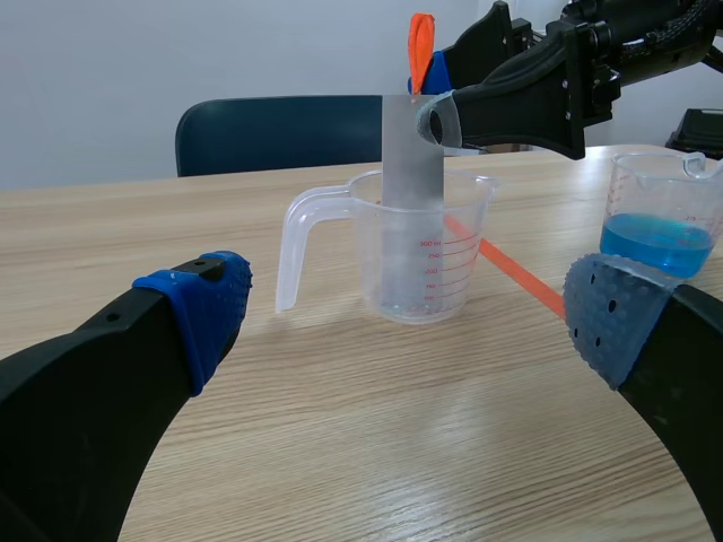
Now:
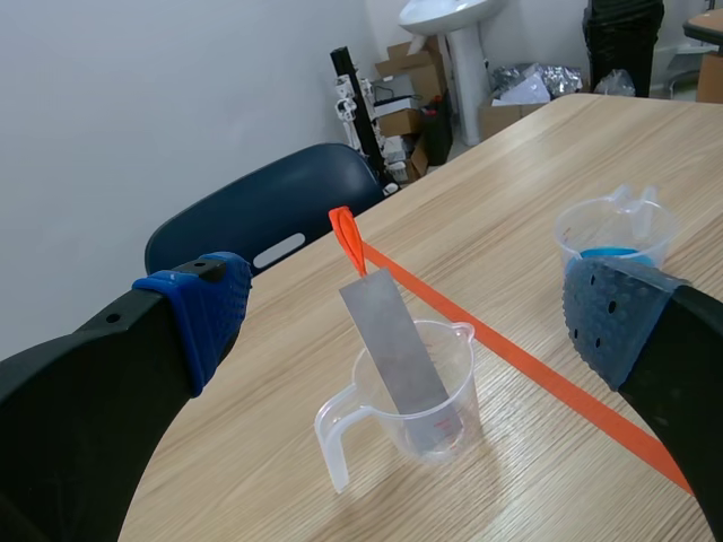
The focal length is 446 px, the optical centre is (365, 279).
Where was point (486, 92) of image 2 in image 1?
hidden
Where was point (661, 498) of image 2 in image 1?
hidden
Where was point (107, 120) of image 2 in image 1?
[203, 20]
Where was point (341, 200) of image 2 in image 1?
hidden
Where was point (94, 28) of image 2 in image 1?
out of view
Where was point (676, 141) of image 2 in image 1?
out of view
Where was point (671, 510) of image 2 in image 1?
hidden
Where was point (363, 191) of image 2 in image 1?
hidden
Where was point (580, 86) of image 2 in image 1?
hidden
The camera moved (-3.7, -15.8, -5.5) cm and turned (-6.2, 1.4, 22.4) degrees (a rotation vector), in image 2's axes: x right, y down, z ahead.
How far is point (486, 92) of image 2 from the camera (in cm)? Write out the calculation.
Match in image 1: hidden, so can't triangulate
Estimated depth ≈ 241.1 cm
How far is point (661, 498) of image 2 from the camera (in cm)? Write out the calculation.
Match in image 1: hidden, so can't triangulate
Estimated depth ≈ 29.0 cm
